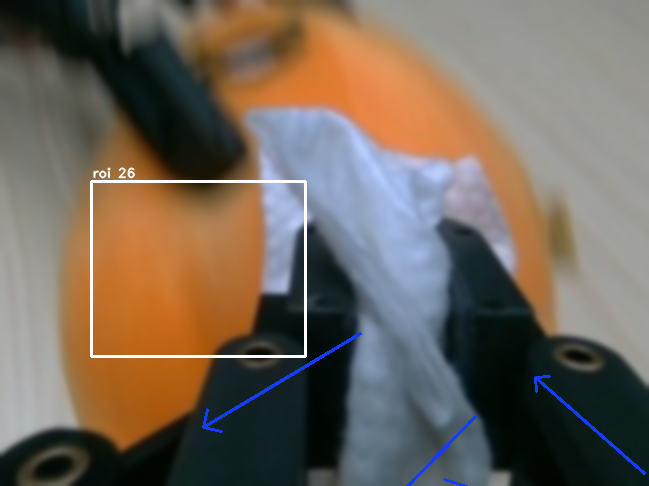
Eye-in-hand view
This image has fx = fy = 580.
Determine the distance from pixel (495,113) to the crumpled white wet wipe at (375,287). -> That's roughly 0.261 meters.
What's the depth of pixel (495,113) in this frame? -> Pixel (495,113) sits about 0.314 meters away.
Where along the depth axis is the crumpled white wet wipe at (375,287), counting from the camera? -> The crumpled white wet wipe at (375,287) sits about 0.081 meters away.
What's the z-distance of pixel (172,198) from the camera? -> Depth: 0.109 meters.
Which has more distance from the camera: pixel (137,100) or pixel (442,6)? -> Looks like pixel (442,6).
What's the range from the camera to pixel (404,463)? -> 0.076 meters from the camera.
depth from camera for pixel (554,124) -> Looks like 0.316 meters.
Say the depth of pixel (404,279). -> Its depth is about 0.083 meters.
